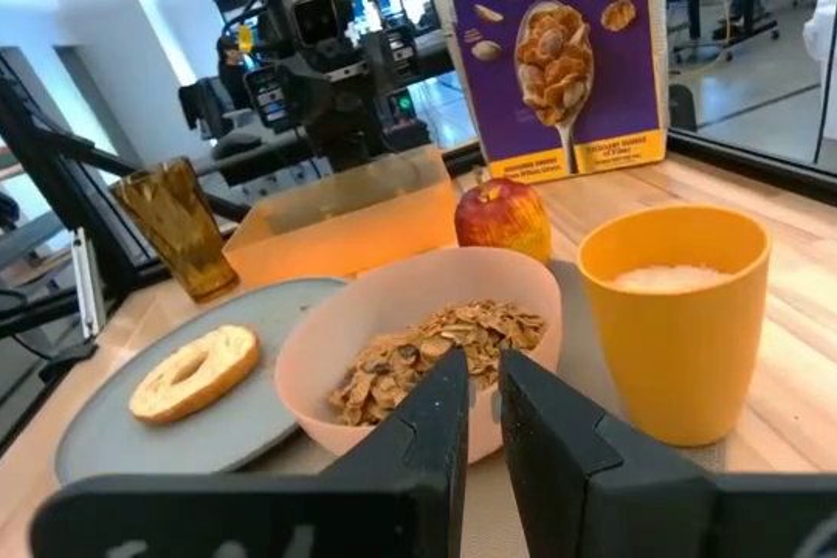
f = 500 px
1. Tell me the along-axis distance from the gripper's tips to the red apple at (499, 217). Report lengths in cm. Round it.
Around 28 centimeters.
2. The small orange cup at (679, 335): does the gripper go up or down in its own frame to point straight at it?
Down.
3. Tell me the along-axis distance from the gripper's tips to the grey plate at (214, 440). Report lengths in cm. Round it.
Around 20 centimeters.
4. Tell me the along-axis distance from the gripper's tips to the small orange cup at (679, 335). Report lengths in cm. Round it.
Around 9 centimeters.
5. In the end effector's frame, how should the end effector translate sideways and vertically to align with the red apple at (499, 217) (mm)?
Right 34 millimeters, down 33 millimeters.
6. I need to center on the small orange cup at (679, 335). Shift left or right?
Right.
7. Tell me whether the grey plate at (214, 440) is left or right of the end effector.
Left.
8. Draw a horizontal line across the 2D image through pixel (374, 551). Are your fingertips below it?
No.
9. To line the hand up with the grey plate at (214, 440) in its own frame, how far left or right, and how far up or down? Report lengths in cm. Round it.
Left 17 centimeters, down 18 centimeters.
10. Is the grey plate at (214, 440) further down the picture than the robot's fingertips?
Yes.
